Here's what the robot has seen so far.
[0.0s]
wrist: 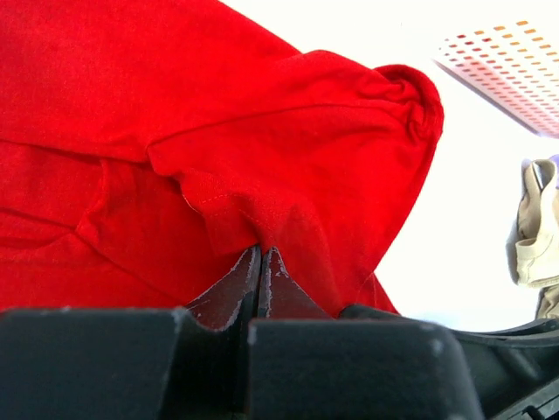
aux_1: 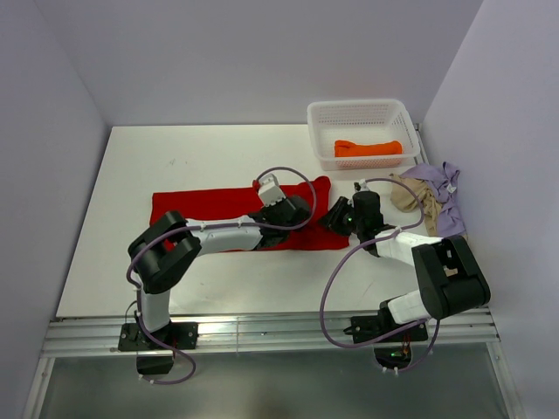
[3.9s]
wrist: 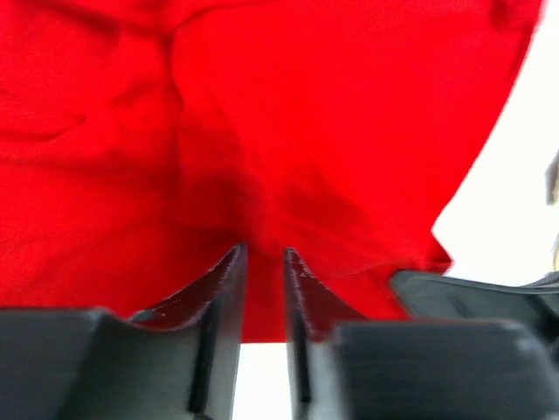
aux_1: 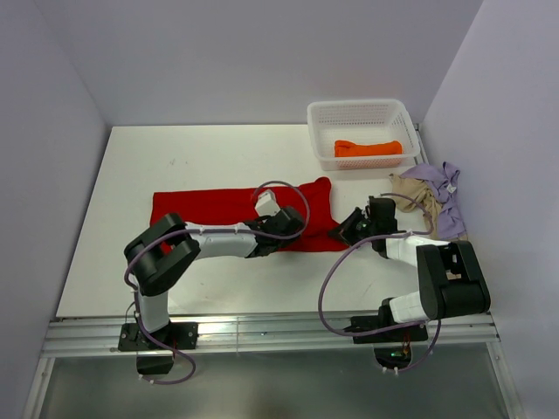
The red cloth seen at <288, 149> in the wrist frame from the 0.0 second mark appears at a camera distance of 21.7 cm.
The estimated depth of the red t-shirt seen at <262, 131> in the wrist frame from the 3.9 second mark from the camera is 15.4 cm.
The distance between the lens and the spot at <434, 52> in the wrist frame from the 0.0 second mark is 28.8 cm.
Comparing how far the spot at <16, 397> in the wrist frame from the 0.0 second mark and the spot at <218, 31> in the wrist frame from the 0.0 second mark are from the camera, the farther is the spot at <218, 31> in the wrist frame from the 0.0 second mark.
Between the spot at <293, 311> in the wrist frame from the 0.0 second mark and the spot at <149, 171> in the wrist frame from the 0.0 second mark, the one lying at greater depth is the spot at <149, 171> in the wrist frame from the 0.0 second mark.
